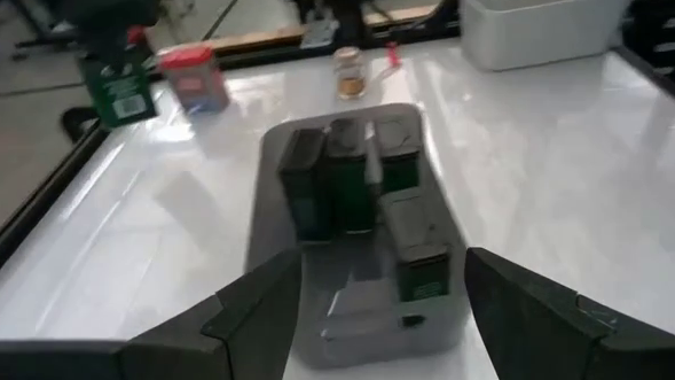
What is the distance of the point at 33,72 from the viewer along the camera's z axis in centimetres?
335.4

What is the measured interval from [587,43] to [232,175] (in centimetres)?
48.8

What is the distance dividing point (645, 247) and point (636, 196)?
5.7 cm

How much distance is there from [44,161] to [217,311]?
274.1 cm

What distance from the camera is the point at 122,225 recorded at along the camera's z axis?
0.398m

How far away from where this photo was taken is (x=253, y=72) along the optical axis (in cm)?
62.9

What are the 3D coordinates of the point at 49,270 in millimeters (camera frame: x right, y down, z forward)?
(-280, 78, 367)

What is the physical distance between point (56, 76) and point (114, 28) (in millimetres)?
3705

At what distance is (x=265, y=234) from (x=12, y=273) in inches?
12.17

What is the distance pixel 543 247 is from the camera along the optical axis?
29.2 cm

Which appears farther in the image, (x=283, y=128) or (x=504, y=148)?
(x=504, y=148)

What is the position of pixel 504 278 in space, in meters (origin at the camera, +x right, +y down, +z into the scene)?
(0.038, 0.020, 0.082)

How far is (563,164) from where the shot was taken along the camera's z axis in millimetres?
356

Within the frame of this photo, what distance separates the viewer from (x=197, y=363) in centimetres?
5.0

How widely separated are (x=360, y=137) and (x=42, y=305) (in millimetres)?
319

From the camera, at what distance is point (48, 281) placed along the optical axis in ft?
1.169

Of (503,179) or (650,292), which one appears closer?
(650,292)

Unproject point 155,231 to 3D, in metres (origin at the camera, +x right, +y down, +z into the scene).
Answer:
(-0.186, 0.042, 0.383)

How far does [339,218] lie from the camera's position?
1.033 ft

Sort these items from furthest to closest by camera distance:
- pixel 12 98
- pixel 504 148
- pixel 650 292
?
pixel 12 98, pixel 504 148, pixel 650 292

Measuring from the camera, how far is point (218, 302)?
7.2 cm

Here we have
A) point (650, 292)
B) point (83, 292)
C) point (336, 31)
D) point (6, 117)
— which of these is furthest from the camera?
point (6, 117)
